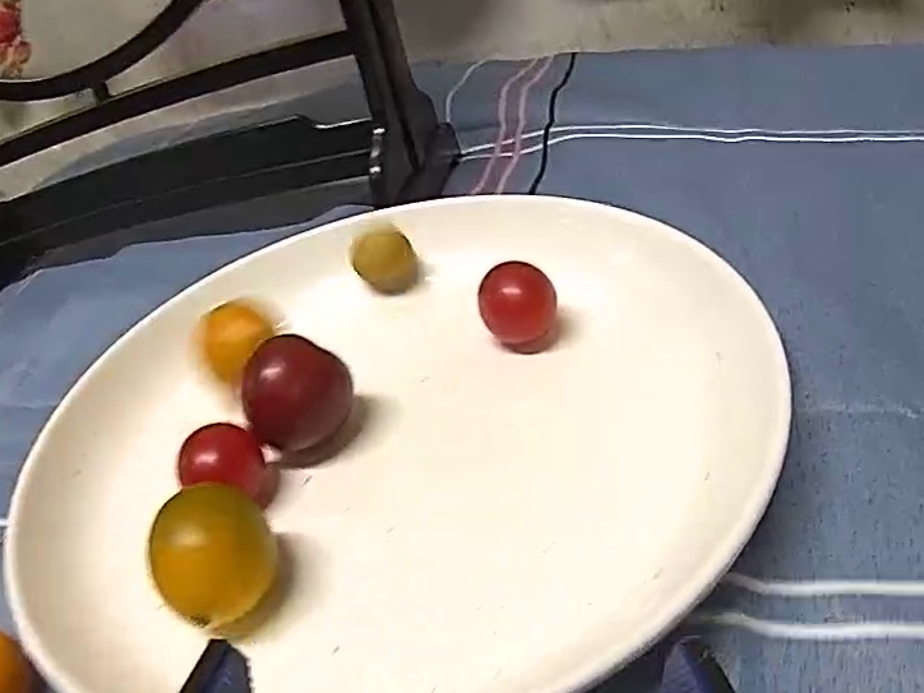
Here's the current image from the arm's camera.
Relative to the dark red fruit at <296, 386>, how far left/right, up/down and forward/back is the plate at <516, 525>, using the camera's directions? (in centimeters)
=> right by 6.9 centimetres / down by 4.3 centimetres / back by 2.1 centimetres
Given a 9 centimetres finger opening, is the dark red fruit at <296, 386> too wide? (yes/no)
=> no
